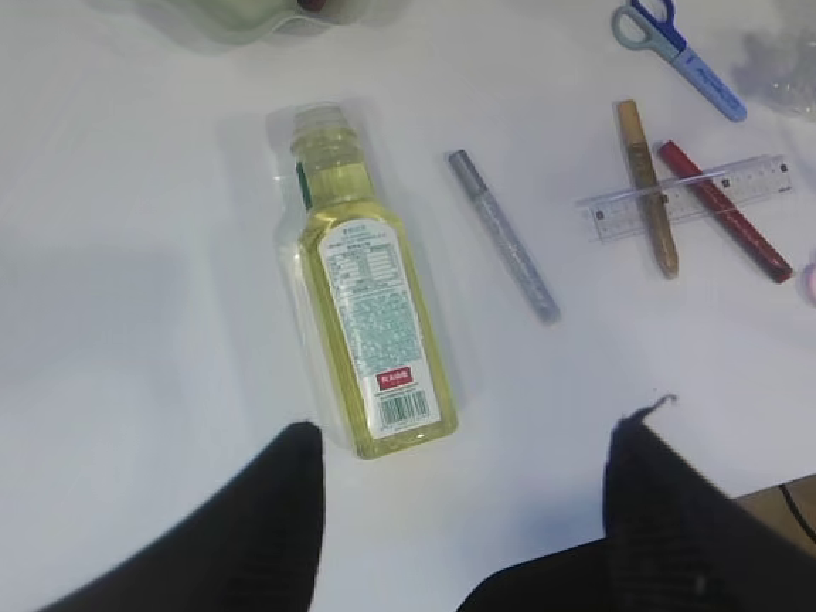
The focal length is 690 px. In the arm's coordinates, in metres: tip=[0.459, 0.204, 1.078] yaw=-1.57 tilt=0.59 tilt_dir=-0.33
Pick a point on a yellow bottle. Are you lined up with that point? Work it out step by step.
Yellow bottle: at (366, 318)
Spot straight below the gripper: (354, 433)
Offset right in the picture ≈ 0.003 m
Offset up in the picture ≈ 0.061 m
Picture right, in the arm's axes = (cos(yaw), sin(yaw)) = (cos(-1.57), sin(-1.57)) = (0.001, -1.000)
Picture up, in the arm's axes = (-sin(yaw), cos(yaw)) = (1.000, 0.001)
Move = offset right · picture right + offset up · picture up = 0.003 · (0.001, -1.000) + 0.061 · (1.000, 0.001) = (0.061, -0.003) m
New position = tip + move = (0.459, 0.204) + (0.061, -0.003) = (0.520, 0.201) m
Distance to move = √(0.061² + (-0.003)²) = 0.061 m
Lined up (within 0.02 m)? 0.061 ≥ 0.02, so no
